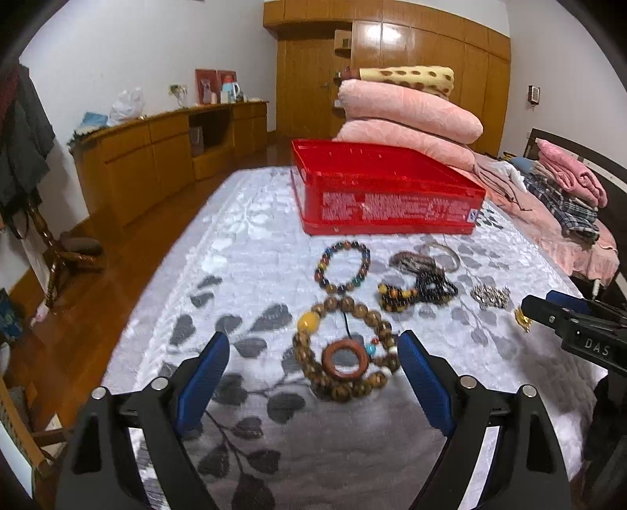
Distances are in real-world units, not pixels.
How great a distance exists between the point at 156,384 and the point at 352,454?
0.320 ft

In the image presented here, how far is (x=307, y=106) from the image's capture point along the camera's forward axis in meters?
3.19

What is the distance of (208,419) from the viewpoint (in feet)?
0.34

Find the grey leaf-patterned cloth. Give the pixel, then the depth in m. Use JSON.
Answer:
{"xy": [251, 251], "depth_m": 0.226}

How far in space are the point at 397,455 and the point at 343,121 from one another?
3.91 metres

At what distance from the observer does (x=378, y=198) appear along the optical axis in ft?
0.77

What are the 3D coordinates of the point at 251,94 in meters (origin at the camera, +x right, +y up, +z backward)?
(-0.850, 2.355, -2.586)

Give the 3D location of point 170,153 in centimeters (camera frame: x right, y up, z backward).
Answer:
(-97.7, 77.6, -129.4)

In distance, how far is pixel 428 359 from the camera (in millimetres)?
83

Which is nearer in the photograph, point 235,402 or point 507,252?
point 235,402

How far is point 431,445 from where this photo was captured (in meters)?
0.09

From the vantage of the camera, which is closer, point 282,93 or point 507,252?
point 507,252

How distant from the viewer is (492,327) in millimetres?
161

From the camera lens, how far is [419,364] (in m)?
0.09

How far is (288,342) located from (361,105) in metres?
1.00

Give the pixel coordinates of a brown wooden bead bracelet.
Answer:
[347, 349]

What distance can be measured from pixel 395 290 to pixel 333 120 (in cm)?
383.9

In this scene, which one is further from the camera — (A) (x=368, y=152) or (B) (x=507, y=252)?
(A) (x=368, y=152)

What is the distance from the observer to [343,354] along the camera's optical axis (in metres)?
0.14
